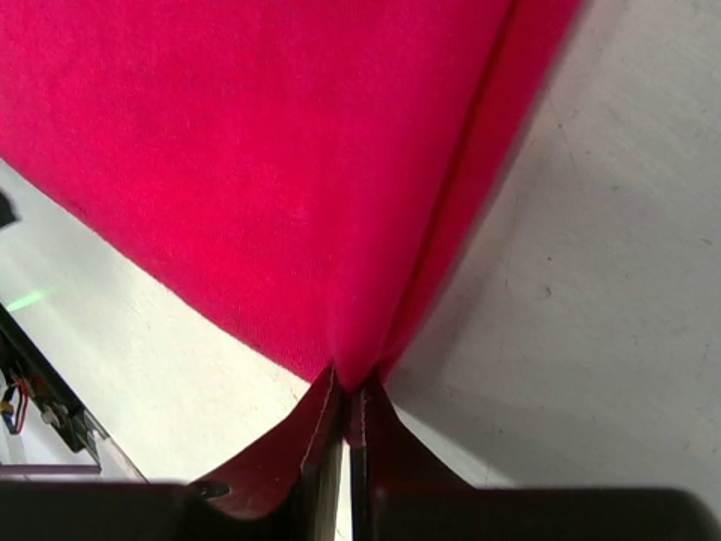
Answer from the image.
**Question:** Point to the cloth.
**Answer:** 241,126

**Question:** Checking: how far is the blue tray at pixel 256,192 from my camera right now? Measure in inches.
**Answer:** No blue tray in view, so I can't say.

